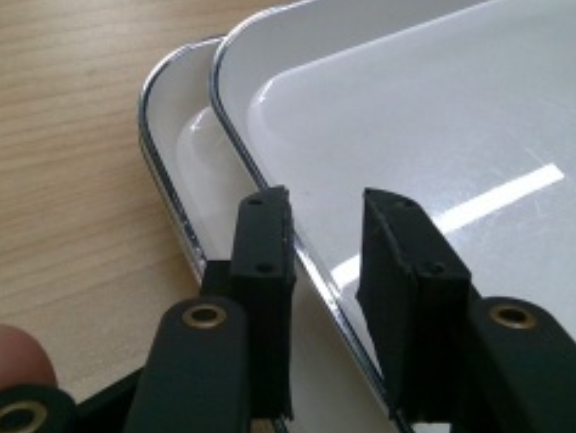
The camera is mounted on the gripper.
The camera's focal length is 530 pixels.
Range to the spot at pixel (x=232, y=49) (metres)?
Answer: 0.151 m
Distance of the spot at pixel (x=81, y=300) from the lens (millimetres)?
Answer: 123 mm
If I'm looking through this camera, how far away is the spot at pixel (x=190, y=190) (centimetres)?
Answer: 13.9 cm
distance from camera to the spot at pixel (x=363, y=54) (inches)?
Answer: 7.2 in
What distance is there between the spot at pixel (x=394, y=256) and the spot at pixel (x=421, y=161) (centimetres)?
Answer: 8.9 cm
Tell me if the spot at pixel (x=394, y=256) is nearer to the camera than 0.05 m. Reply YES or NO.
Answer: NO
